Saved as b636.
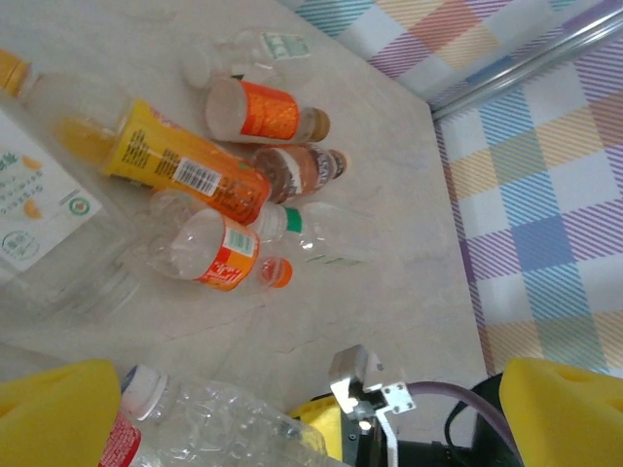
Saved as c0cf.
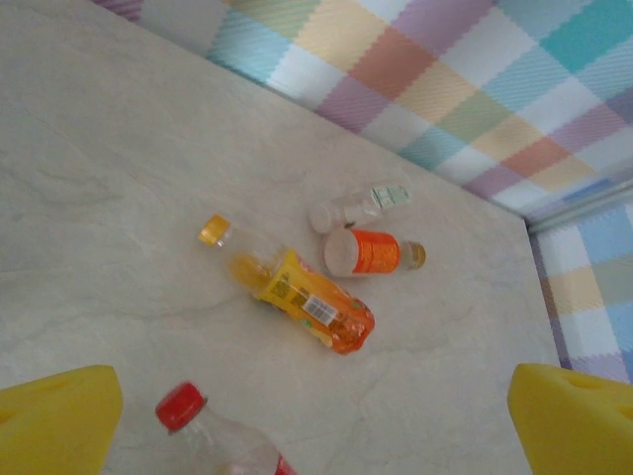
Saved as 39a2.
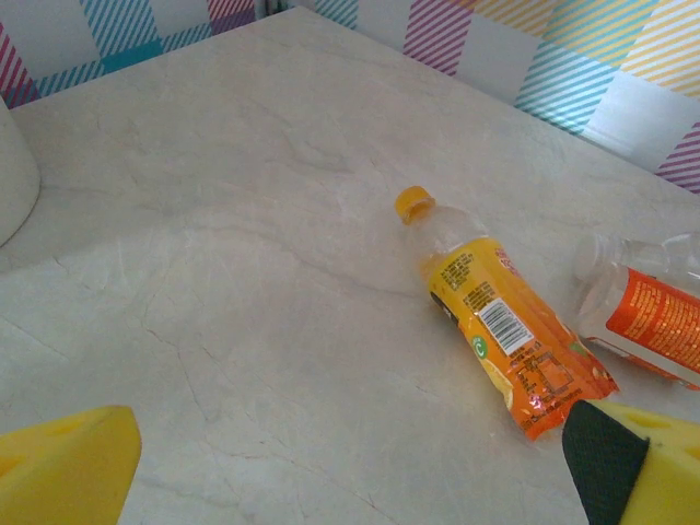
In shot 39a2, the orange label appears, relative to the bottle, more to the right.
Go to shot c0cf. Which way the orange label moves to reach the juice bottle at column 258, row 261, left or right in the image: left.
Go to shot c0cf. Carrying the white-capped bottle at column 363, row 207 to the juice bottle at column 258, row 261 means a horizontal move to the left in the frame.
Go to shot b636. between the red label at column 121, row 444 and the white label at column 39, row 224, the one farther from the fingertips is the white label.
